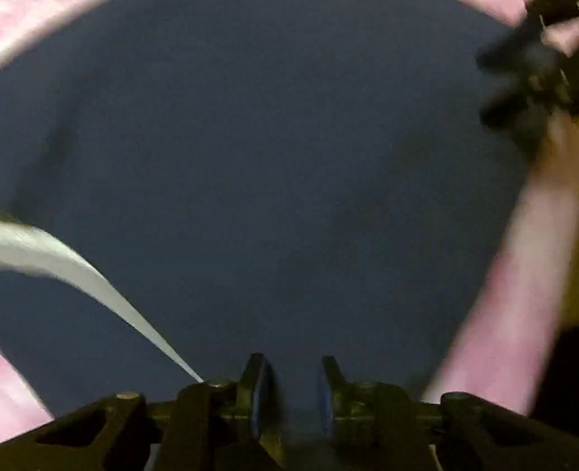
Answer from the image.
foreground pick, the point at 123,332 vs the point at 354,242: point at 123,332
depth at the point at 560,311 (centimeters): 20.2
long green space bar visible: N
